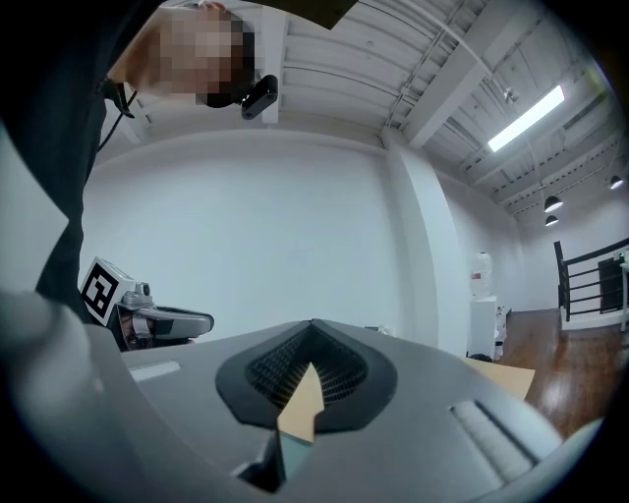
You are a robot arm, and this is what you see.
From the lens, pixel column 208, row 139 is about 112 centimetres away.
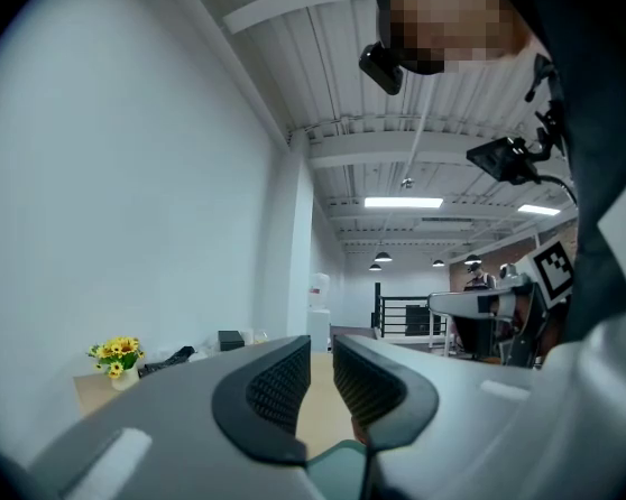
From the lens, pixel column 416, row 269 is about 448 centimetres away.
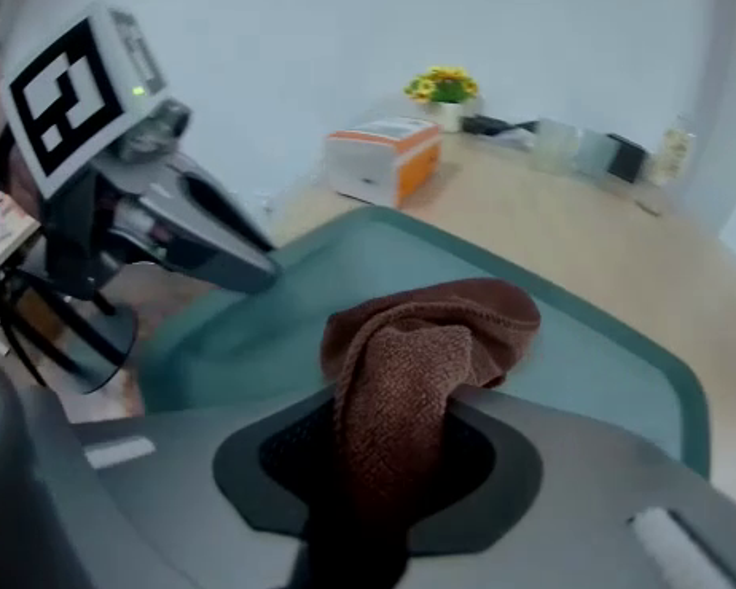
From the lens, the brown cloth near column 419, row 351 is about 8 centimetres away.
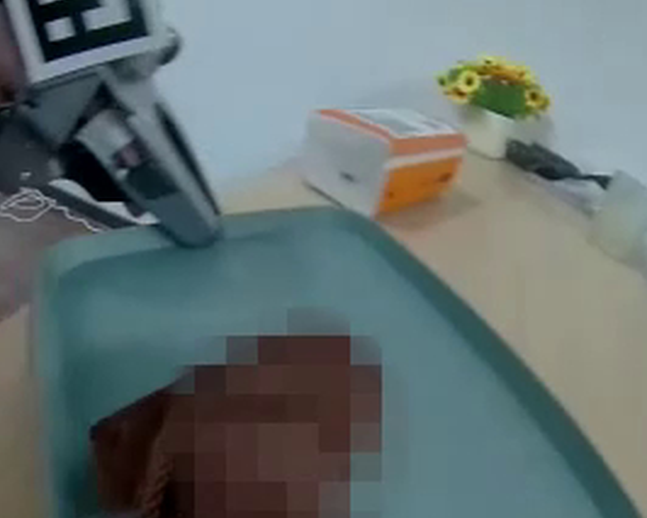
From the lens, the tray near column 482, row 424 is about 18 centimetres away.
